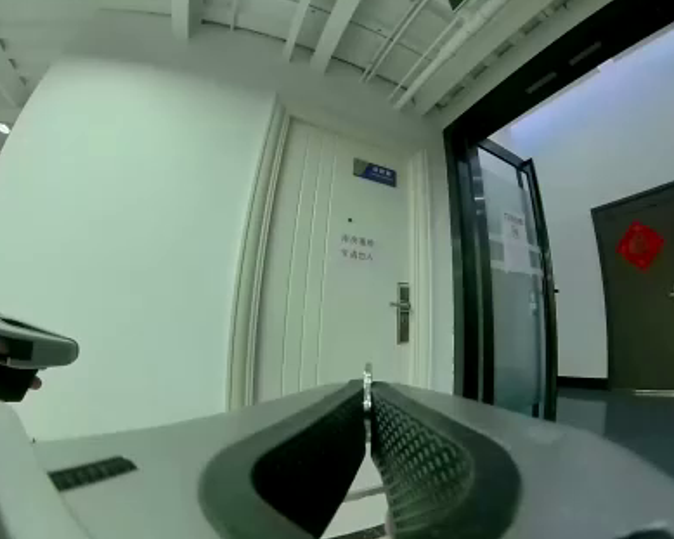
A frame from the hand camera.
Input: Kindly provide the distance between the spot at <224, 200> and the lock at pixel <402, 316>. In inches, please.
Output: The real-world distance between the spot at <224, 200> and the lock at pixel <402, 316> is approximately 43.1 in.
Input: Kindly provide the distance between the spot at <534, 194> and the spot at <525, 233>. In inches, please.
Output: The real-world distance between the spot at <534, 194> and the spot at <525, 233> is approximately 15.8 in.
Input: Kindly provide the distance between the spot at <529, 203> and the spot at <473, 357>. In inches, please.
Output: The real-world distance between the spot at <529, 203> and the spot at <473, 357> is approximately 53.6 in.
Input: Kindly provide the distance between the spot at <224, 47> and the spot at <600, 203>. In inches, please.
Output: The real-world distance between the spot at <224, 47> and the spot at <600, 203> is approximately 170.1 in.
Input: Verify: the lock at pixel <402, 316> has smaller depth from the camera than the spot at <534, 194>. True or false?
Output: true
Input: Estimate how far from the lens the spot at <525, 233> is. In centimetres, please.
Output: In this image, the depth of the spot at <525, 233> is roughly 164.9 cm.
